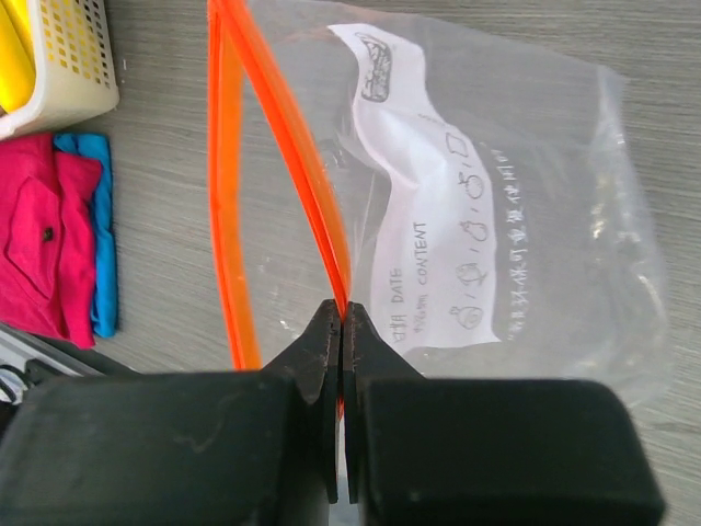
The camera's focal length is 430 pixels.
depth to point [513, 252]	31.4 centimeters
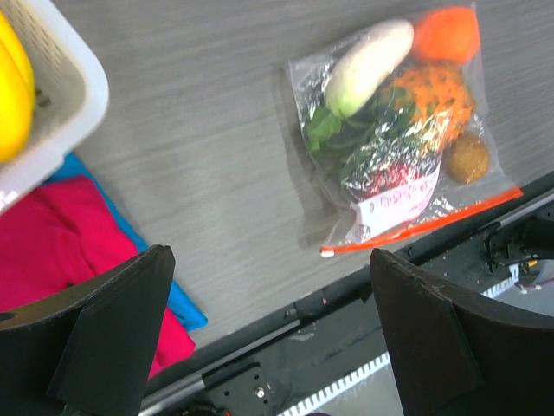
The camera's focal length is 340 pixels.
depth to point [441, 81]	35.4 centimeters
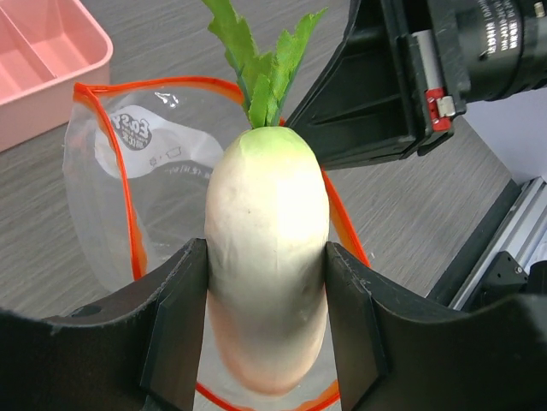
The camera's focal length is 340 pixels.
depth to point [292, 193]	12.8 centimeters
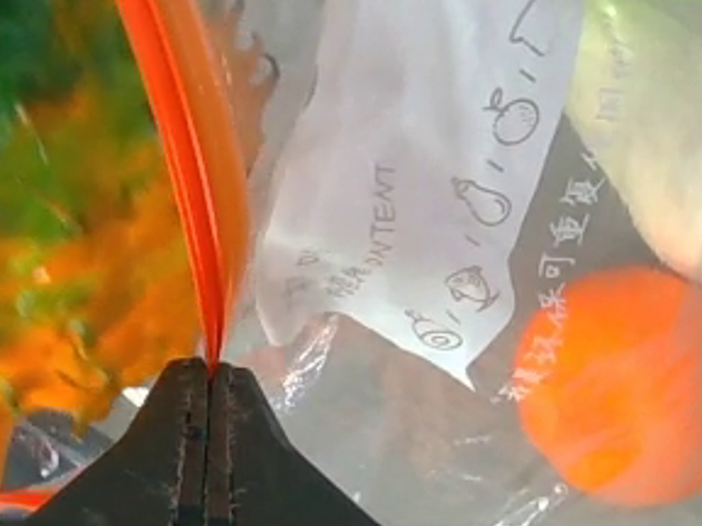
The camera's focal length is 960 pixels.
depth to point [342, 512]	8.8 centimeters
